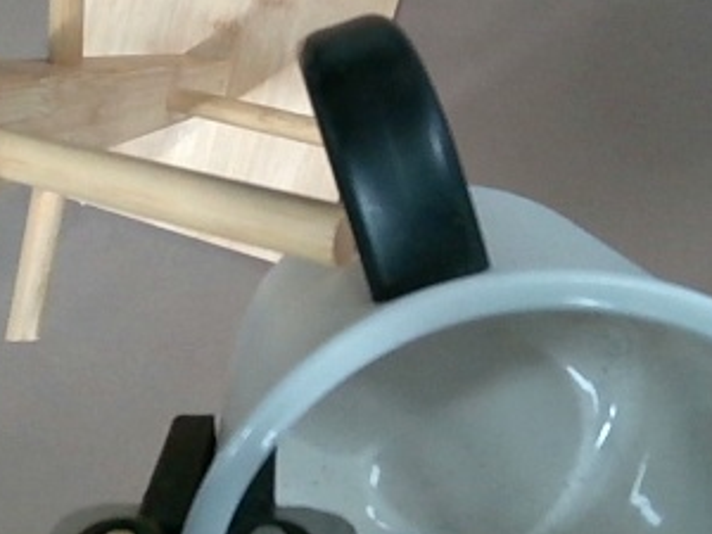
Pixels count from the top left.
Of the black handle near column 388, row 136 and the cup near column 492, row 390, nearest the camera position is the black handle.
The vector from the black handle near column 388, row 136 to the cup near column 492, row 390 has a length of 9.1 cm.
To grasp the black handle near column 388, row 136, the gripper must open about 1.6 cm.
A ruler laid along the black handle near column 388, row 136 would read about 3.7 cm.
